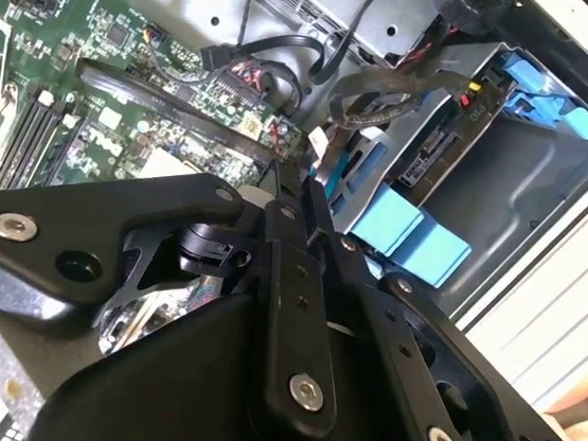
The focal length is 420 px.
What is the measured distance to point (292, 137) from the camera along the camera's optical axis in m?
0.309

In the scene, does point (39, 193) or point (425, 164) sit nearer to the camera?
point (39, 193)

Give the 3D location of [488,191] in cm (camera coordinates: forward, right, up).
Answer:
(23.9, 11.0, 1.7)

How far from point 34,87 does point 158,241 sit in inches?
10.26

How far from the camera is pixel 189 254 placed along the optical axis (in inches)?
4.06

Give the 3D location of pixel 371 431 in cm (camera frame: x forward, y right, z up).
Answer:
(7.1, 1.3, -3.5)

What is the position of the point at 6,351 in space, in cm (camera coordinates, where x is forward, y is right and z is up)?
(6.0, -4.2, -1.9)

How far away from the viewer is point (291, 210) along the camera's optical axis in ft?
0.412

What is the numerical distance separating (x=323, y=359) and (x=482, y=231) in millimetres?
179

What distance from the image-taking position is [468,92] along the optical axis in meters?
0.171

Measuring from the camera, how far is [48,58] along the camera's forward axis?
0.280m

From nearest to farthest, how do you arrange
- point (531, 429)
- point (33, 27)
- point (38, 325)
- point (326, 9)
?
point (38, 325) → point (531, 429) → point (326, 9) → point (33, 27)

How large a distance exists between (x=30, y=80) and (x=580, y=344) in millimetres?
533

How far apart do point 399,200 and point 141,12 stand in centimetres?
21.9

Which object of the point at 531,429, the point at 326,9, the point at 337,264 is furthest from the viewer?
the point at 326,9

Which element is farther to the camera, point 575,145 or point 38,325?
point 575,145

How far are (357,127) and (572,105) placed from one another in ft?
0.292

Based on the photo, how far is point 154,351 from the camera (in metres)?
0.067

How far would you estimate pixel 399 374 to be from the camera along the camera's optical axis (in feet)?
0.249

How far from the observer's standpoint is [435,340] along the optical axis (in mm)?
104

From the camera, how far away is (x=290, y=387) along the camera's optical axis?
0.211 ft

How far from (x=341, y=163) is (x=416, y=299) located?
0.451 feet

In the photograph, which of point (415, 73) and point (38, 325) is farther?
point (415, 73)
